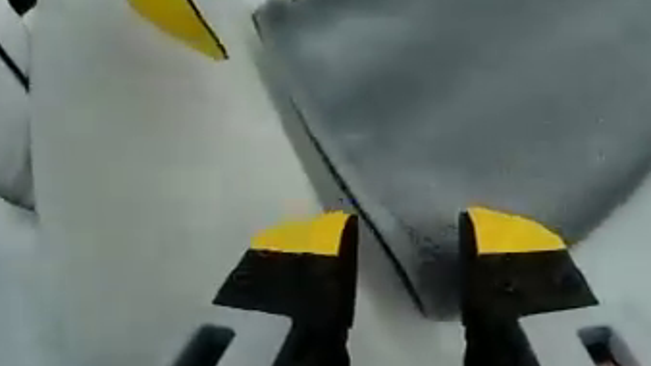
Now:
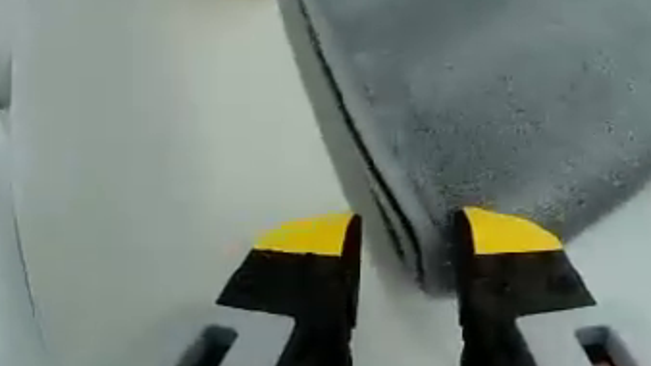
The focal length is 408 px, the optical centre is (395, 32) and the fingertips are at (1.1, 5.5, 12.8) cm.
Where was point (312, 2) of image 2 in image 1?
[294, 88]
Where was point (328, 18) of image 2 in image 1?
[314, 101]
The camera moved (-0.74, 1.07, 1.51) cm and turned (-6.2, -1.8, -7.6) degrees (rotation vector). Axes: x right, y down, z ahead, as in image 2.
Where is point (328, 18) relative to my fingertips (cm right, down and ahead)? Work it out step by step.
Same point in image 1: (314, 101)
Lens distortion: too large to triangulate
Depth: about 16.1 cm
Right of the camera = (x - centre x) * depth / focal length = (328 - 395) * 16.1 / 408 = -2.6 cm
Down from the camera = (y - centre y) * depth / focal length = (18 - 32) * 16.1 / 408 = -0.6 cm
Offset = (right, down, depth) - fingertips = (-2.6, -0.6, 16.1) - (1.1, 5.5, 12.8) = (-3.7, -6.1, 3.3) cm
Between the fingers? no
